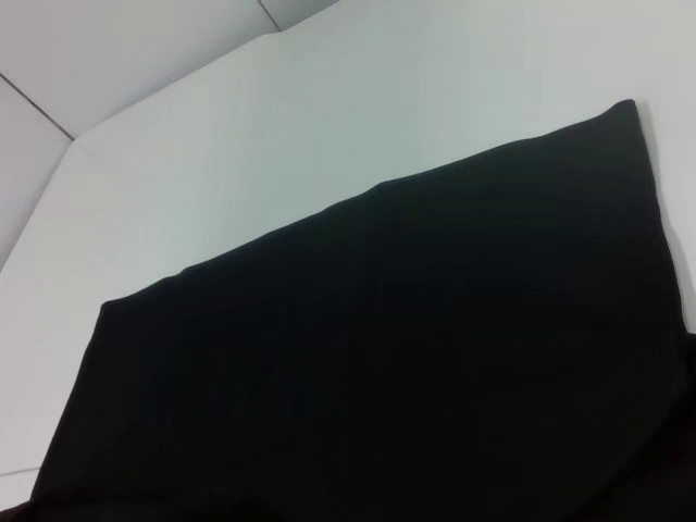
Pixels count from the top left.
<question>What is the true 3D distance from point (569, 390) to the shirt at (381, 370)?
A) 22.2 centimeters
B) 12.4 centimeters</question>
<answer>B</answer>
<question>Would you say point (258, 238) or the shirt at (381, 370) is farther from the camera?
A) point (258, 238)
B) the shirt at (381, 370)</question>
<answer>A</answer>
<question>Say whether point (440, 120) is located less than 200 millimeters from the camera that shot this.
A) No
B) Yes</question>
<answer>A</answer>
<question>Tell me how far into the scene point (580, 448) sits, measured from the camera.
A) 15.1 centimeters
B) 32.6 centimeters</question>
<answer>B</answer>
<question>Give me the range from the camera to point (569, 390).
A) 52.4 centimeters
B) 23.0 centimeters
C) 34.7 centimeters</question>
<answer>C</answer>
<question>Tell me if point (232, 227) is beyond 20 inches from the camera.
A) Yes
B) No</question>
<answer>A</answer>
